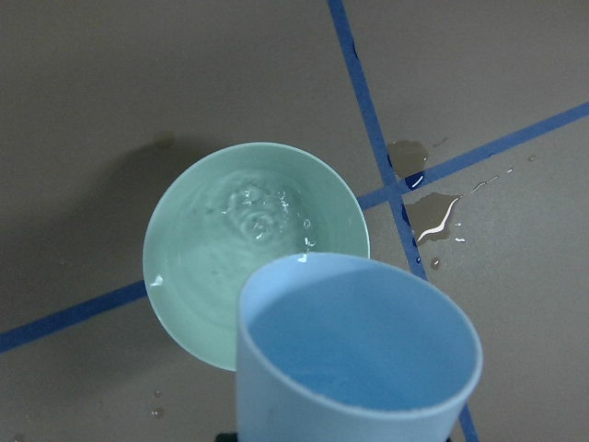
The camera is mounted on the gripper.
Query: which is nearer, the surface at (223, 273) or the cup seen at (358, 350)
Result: Should be the cup seen at (358, 350).
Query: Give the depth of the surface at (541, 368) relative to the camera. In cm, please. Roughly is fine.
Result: Approximately 33cm.
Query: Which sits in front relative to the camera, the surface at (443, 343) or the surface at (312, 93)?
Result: Looks like the surface at (443, 343).
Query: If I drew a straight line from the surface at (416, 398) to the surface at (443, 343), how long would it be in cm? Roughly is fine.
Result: Estimated: 2cm.
